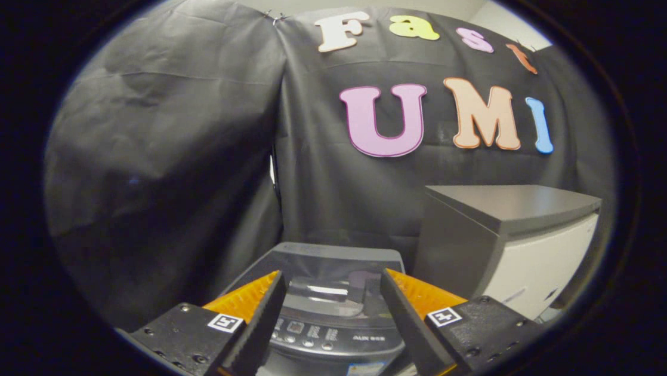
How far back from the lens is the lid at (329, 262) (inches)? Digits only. 17.8
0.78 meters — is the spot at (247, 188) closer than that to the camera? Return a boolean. True
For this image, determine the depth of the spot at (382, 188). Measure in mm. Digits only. 575
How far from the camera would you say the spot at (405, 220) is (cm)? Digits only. 56.7
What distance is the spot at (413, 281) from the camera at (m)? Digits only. 0.111
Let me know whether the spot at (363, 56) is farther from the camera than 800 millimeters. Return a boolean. False
